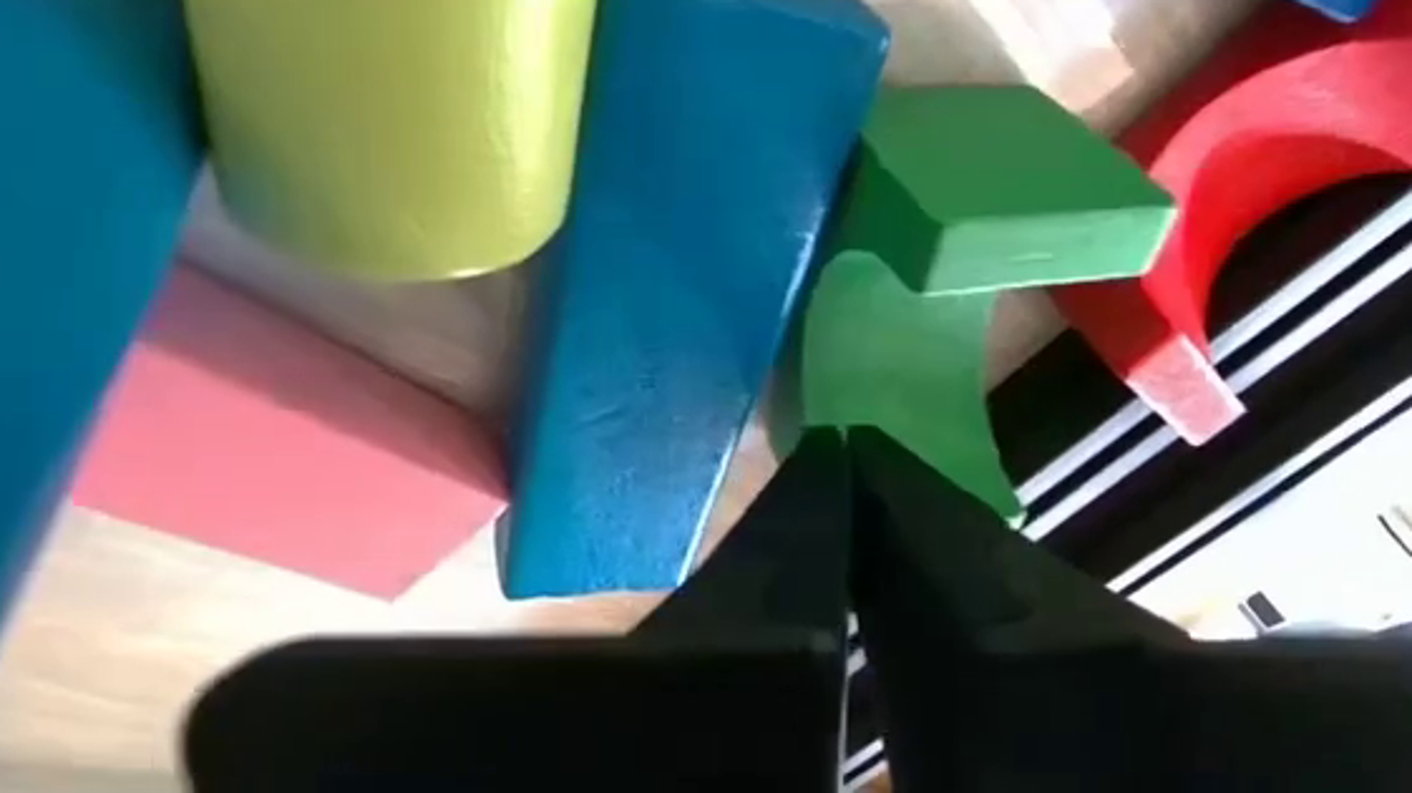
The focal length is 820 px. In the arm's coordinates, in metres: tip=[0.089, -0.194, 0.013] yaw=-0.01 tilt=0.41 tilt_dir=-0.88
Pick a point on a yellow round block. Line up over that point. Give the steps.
Yellow round block: pixel (381, 64)
Spot straight below the gripper: (818, 440)
Gap right in the image ≈ -0.040 m
Gap up in the image ≈ 0.063 m
Image right, in the arm's axes = (cos(yaw), sin(yaw)) = (cos(-0.01), sin(-0.01)) = (1.000, -0.010)
Image up, in the arm's axes = (-sin(yaw), cos(yaw)) = (0.010, 1.000)
Move = gap right × image right + gap up × image up = -0.040 × (1.000, -0.010) + 0.063 × (0.010, 1.000) = (-0.039, 0.063) m
Target = tip + move = (0.089, -0.194) + (-0.039, 0.063) = (0.050, -0.131) m
Distance to move = √((-0.039)² + 0.063²) = 0.074 m
Lined up to begin with (within 0.02 m)? 0.074 ≥ 0.02, so no
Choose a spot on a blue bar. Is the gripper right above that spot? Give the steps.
Blue bar: pixel (670, 315)
Spot straight below the gripper: (818, 440)
Gap right in the image ≈ -0.019 m
Gap up in the image ≈ 0.028 m
Image right, in the arm's axes = (cos(yaw), sin(yaw)) = (cos(-0.01), sin(-0.01)) = (1.000, -0.010)
Image up, in the arm's axes = (-sin(yaw), cos(yaw)) = (0.010, 1.000)
Move = gap right × image right + gap up × image up = -0.019 × (1.000, -0.010) + 0.028 × (0.010, 1.000) = (-0.019, 0.028) m
Target = tip + move = (0.089, -0.194) + (-0.019, 0.028) = (0.070, -0.166) m
Distance to move = √((-0.019)² + 0.028²) = 0.034 m
Lined up (within 0.02 m)? 0.034 ≥ 0.02, so no
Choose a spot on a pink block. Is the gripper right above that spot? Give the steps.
Pink block: pixel (268, 454)
Spot straight below the gripper: (818, 440)
Gap right in the image ≈ -0.065 m
Gap up in the image ≈ 0.016 m
Image right, in the arm's axes = (cos(yaw), sin(yaw)) = (cos(-0.01), sin(-0.01)) = (1.000, -0.010)
Image up, in the arm's axes = (-sin(yaw), cos(yaw)) = (0.010, 1.000)
Move = gap right × image right + gap up × image up = -0.065 × (1.000, -0.010) + 0.016 × (0.010, 1.000) = (-0.065, 0.017) m
Target = tip + move = (0.089, -0.194) + (-0.065, 0.017) = (0.024, -0.177) m
Distance to move = √((-0.065)² + 0.017²) = 0.067 m
Lined up (within 0.02 m)? 0.067 ≥ 0.02, so no
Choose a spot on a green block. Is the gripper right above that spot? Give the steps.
Green block: pixel (922, 315)
Spot straight below the gripper: (818, 440)
Gap right in the image ≈ 0.015 m
Gap up in the image ≈ 0.017 m
Image right, in the arm's axes = (cos(yaw), sin(yaw)) = (cos(-0.01), sin(-0.01)) = (1.000, -0.010)
Image up, in the arm's axes = (-sin(yaw), cos(yaw)) = (0.010, 1.000)
Move = gap right × image right + gap up × image up = 0.015 × (1.000, -0.010) + 0.017 × (0.010, 1.000) = (0.015, 0.017) m
Target = tip + move = (0.089, -0.194) + (0.015, 0.017) = (0.104, -0.177) m
Distance to move = √(0.015² + 0.017²) = 0.023 m
Lined up (within 0.02 m)? 0.023 ≥ 0.02, so no
